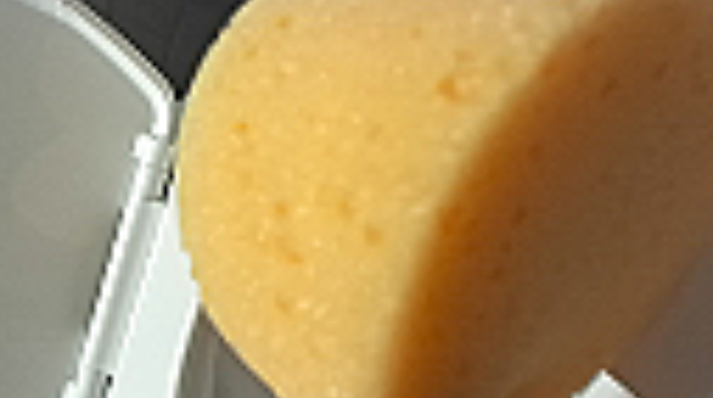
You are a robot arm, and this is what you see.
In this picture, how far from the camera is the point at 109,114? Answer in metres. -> 0.326
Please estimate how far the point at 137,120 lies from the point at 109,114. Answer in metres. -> 0.019
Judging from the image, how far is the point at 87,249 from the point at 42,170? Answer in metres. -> 0.063
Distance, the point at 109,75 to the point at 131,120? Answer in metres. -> 0.033
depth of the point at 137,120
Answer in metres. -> 0.335
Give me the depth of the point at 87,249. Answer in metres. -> 0.335
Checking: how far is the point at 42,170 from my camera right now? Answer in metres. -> 0.311
